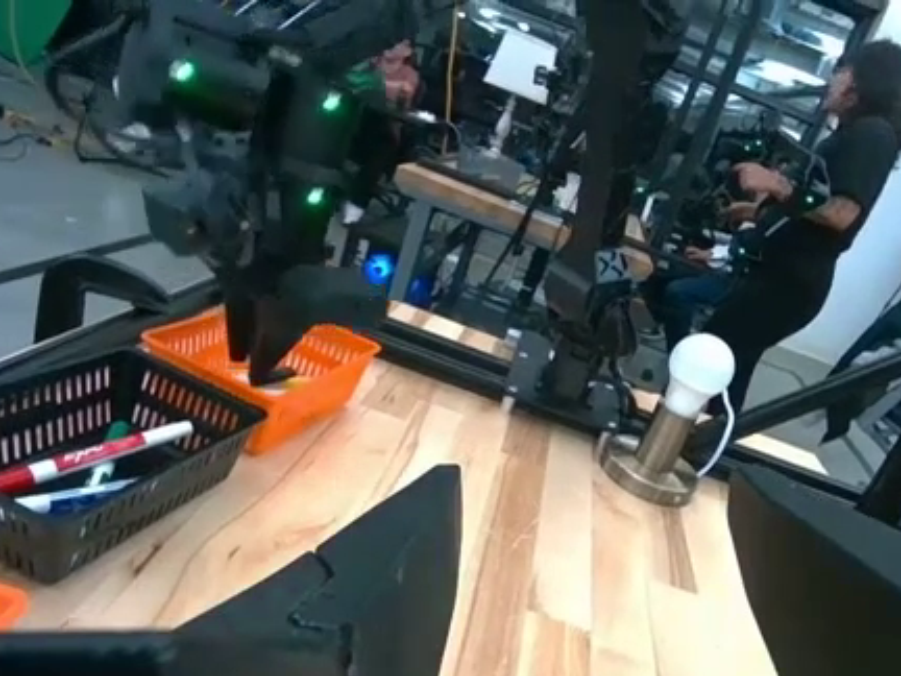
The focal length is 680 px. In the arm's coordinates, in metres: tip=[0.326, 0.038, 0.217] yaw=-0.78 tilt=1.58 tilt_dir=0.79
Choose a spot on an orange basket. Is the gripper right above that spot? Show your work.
Orange basket: pixel (330, 376)
Going straight down, the gripper lands: below the image
Gap right in the image ≈ -0.130 m
Gap up in the image ≈ 0.389 m
Image right, in the arm's axes = (cos(yaw), sin(yaw)) = (cos(-0.78), sin(-0.78)) = (0.711, -0.703)
Image up, in the arm's axes = (-sin(yaw), cos(yaw)) = (0.703, 0.711)
Move = gap right × image right + gap up × image up = -0.130 × (0.711, -0.703) + 0.389 × (0.703, 0.711) = (0.181, 0.368) m
Goal = tip + move = (0.326, 0.038) + (0.181, 0.368) = (0.507, 0.406) m
Distance to move = √(0.181² + 0.368²) = 0.410 m
Lined up (within 0.02 m)? 0.410 ≥ 0.02, so no
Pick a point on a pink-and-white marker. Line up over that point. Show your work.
Pink-and-white marker: pixel (51, 468)
Going straight down, the gripper lands: below the image
Gap right in the image ≈ -0.237 m
Gap up in the image ≈ 0.237 m
Image right, in the arm's axes = (cos(yaw), sin(yaw)) = (cos(-0.78), sin(-0.78)) = (0.711, -0.703)
Image up, in the arm's axes = (-sin(yaw), cos(yaw)) = (0.703, 0.711)
Move = gap right × image right + gap up × image up = -0.237 × (0.711, -0.703) + 0.237 × (0.703, 0.711) = (-0.002, 0.335) m
Goal = tip + move = (0.326, 0.038) + (-0.002, 0.335) = (0.324, 0.373) m
Distance to move = √((-0.002)² + 0.335²) = 0.335 m
Lined up to begin with (within 0.02 m)? 0.335 ≥ 0.02, so no
